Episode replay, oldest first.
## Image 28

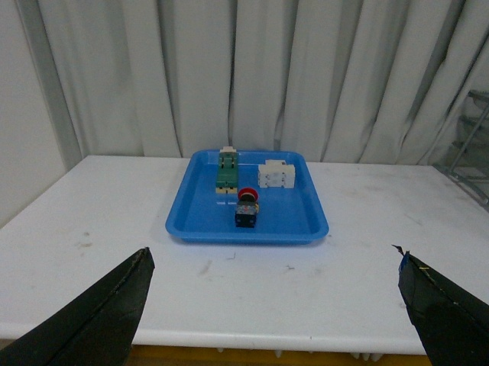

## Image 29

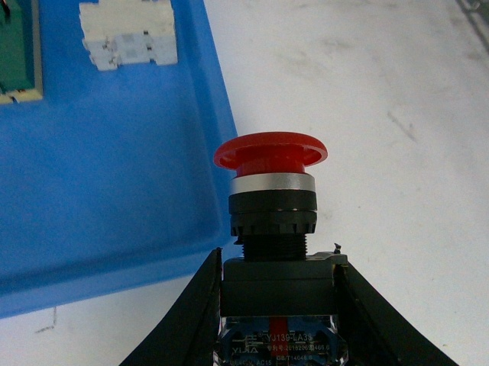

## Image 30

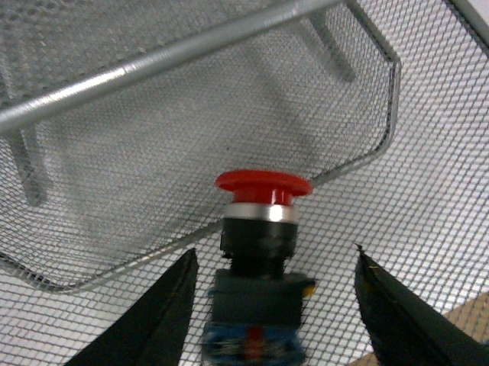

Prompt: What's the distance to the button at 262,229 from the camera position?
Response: 4.4 in

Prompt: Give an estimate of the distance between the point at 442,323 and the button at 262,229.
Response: 2.4 in

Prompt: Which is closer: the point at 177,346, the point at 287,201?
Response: the point at 177,346

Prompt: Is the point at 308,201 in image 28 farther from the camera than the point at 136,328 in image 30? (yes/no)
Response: yes

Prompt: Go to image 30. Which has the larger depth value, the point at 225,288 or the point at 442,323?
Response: the point at 225,288

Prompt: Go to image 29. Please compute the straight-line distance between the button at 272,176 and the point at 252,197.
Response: 0.3 in

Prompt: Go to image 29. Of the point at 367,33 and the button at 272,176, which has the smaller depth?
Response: the button at 272,176

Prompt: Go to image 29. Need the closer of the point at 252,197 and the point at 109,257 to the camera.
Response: the point at 252,197

